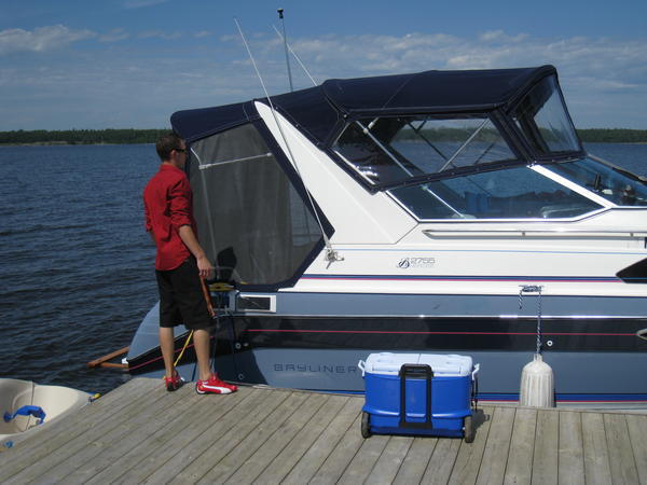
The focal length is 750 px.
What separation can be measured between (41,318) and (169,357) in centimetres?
782

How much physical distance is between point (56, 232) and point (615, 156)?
4230 cm

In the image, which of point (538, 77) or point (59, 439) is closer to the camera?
point (59, 439)

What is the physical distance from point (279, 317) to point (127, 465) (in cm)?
187

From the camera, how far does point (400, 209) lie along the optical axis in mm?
5719

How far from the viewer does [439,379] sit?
439 cm

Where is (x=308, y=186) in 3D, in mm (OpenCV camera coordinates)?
(-115, -440, 5945)

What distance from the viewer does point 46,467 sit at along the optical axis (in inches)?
168

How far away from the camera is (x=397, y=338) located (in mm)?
5617

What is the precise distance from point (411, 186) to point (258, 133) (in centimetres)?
134

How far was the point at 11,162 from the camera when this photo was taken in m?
69.3

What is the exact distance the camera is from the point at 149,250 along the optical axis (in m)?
18.2

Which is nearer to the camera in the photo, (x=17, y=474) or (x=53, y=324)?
(x=17, y=474)

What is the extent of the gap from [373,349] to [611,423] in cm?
179

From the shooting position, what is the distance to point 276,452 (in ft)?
14.4

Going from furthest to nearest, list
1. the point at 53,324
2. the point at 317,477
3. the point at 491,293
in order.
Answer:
the point at 53,324, the point at 491,293, the point at 317,477

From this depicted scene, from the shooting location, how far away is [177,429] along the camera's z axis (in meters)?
4.75

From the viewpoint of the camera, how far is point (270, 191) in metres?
6.11

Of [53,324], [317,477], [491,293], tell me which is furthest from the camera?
[53,324]

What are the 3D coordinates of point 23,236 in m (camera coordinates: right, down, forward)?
(-7.91, -0.16, 19.77)

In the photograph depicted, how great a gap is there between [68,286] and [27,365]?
167 inches

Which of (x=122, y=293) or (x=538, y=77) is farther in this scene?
(x=122, y=293)

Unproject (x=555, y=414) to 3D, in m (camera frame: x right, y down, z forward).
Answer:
(1.46, 1.08, 4.72)
